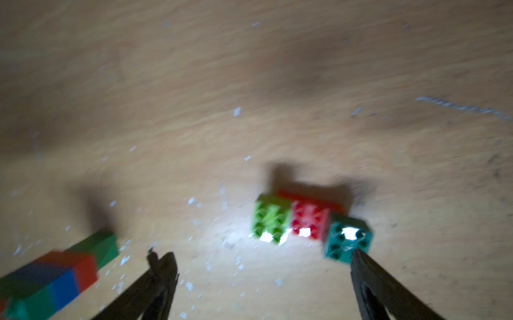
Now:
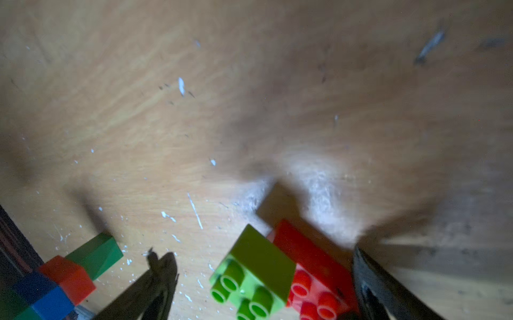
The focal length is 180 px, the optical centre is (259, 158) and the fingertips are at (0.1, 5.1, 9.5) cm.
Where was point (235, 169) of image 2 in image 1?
[263, 162]
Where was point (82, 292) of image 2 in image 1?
[87, 280]
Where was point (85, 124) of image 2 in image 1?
[135, 127]
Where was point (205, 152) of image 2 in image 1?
[243, 152]
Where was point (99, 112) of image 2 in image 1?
[157, 120]
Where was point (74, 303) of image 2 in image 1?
[80, 290]
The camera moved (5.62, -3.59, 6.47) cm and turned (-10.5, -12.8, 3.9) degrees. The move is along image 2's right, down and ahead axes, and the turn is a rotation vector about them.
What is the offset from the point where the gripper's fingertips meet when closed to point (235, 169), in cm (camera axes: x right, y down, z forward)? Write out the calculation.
Same point in image 1: (263, 162)
Lens distortion: small
Corrected for the turn = (263, 162) rotated by (10.5, 12.8, -3.9) degrees = (304, 127)
Shift in x = 304 - 235 = 69 px
Pixels from centre = 304 - 259 = 45 px
Depth = (focal length * move right - pixels from centre * move ahead) / shift = (180 * 5.62 - 45 * 6.47) / 69 = (1011.6 - 291.15) / 69 = 720.45 / 69 = 10.4 cm
Right of the camera = (x - centre x) * depth / focal length = (235 - 259) * 10.4 / 180 = -1.4 cm
Down from the camera = (y - centre y) * depth / focal length = (169 - 158) * 10.4 / 180 = 0.6 cm
From the fingertips = (right, down, depth) - fingertips = (-1.4, 0.6, 10.4) - (0.1, 5.1, 9.5) = (-1.5, -4.5, 0.9) cm
Between the fingers? no
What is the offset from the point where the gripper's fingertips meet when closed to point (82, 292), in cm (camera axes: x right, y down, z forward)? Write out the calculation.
Same point in image 1: (87, 280)
Lens distortion: small
Corrected for the turn = (87, 280) rotated by (10.5, 12.8, -3.9) degrees = (168, 231)
Shift in x = 168 - 82 = 86 px
Pixels from centre = 168 - 259 = -91 px
Depth = (focal length * move right - pixels from centre * move ahead) / shift = (180 * 5.62 - (-91) * 6.47) / 86 = (1011.6 - (-588.77)) / 86 = 1600.37 / 86 = 18.6 cm
Right of the camera: about -18.4 cm
Down from the camera: about 12.9 cm
From the fingertips = (right, down, depth) - fingertips = (-18.4, 12.9, 18.6) - (0.1, 5.1, 9.5) = (-18.5, 7.8, 9.1) cm
Between the fingers? no
